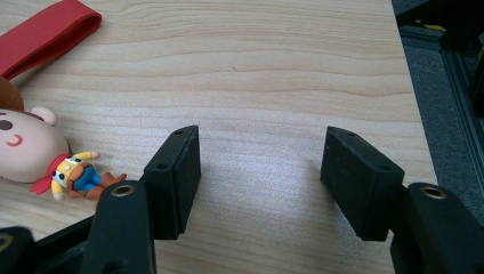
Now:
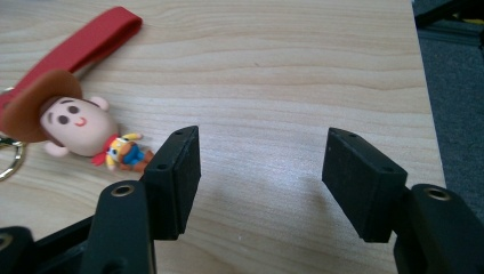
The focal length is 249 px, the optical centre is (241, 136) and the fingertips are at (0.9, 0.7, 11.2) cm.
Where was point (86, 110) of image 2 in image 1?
[24, 125]
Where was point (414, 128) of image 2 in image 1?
[405, 138]
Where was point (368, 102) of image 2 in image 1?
[355, 110]
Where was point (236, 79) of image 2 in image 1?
[211, 85]
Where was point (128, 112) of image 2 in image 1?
[83, 125]
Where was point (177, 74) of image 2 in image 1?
[143, 79]
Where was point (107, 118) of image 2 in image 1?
[54, 133]
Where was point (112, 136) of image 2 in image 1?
[59, 156]
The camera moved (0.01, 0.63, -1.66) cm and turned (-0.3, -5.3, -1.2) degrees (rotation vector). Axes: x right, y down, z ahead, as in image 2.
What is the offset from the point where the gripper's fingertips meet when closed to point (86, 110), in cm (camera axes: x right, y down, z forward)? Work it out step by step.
In image 1: (24, 125)
Lens distortion: small
With the camera's turn undone = (24, 125) rotated by (0.3, 5.3, 1.2) degrees = (62, 121)
Shift in x = 62 - 86 = -24 px
Pixels from centre = 62 - 241 = -179 px
Depth = (focal length × move right - pixels from centre × move ahead) / shift = (249 × 0.01 - (-179) × (-1.66)) / (-24) = (2.49 - 297.14) / (-24) = -294.65 / (-24) = 12.3 cm
Right of the camera = (x - centre x) × depth / focal length = (86 - 241) × 12.3 / 249 = -7.7 cm
Down from the camera = (y - centre y) × depth / focal length = (110 - 136) × 12.3 / 249 = -1.3 cm
From the fingertips = (right, down, depth) - fingertips = (-7.7, -1.3, 12.3) - (0.9, 0.7, 11.2) = (-8.6, -2.0, 1.1) cm
If I closed now, would that point be between the fingertips? no
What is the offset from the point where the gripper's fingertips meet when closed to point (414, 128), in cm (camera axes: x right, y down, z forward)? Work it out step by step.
In image 1: (405, 138)
Lens distortion: small
With the camera's turn undone = (405, 138) rotated by (0.3, 5.3, 1.2) degrees = (440, 141)
Shift in x = 440 - 414 = 26 px
Pixels from centre = 440 - 241 = 199 px
Depth = (focal length × move right - pixels from centre × move ahead) / shift = (249 × 0.01 - 199 × (-1.66)) / 26 = (2.49 - (-330.34)) / 26 = 332.83 / 26 = 12.8 cm
Right of the camera = (x - centre x) × depth / focal length = (414 - 241) × 12.8 / 249 = 8.9 cm
Down from the camera = (y - centre y) × depth / focal length = (128 - 136) × 12.8 / 249 = -0.4 cm
From the fingertips = (right, down, depth) - fingertips = (8.9, -0.4, 12.8) - (0.9, 0.7, 11.2) = (8.0, -1.1, 1.6) cm
If I closed now, would that point be between the fingertips? no
